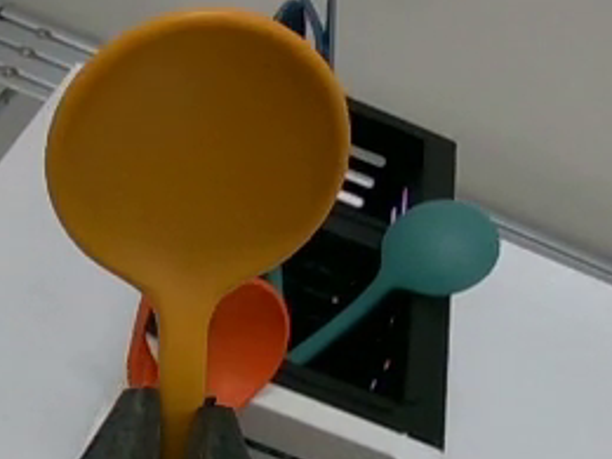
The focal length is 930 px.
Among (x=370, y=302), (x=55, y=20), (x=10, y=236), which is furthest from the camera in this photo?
(x=55, y=20)

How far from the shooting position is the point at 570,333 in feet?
1.95

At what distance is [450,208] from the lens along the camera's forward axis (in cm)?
35.9

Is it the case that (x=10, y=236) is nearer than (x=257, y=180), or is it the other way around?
(x=257, y=180)

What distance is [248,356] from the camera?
0.898 feet

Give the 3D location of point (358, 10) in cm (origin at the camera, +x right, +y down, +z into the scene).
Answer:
(3.3, -14.2, 62.9)

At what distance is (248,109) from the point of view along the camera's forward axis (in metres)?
0.12

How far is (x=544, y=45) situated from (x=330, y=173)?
0.53m

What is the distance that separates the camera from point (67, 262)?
0.48 metres

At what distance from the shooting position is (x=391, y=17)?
2.057ft

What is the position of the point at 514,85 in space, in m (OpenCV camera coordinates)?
(0.136, -0.094, 0.640)

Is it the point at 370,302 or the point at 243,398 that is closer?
the point at 243,398

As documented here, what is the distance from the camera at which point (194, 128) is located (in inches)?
4.85

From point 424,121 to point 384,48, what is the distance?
0.06 meters

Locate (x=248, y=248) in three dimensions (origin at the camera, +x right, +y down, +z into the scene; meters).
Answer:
(-0.008, 0.003, 0.132)

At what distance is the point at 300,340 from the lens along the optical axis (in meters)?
0.37

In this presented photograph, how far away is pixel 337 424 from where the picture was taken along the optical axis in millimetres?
288

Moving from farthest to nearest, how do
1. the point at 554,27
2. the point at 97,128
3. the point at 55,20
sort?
the point at 55,20 → the point at 554,27 → the point at 97,128

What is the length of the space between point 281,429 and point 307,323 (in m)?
0.09

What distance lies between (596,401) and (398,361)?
269mm

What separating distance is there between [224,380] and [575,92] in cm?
43.3

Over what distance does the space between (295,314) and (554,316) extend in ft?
0.92
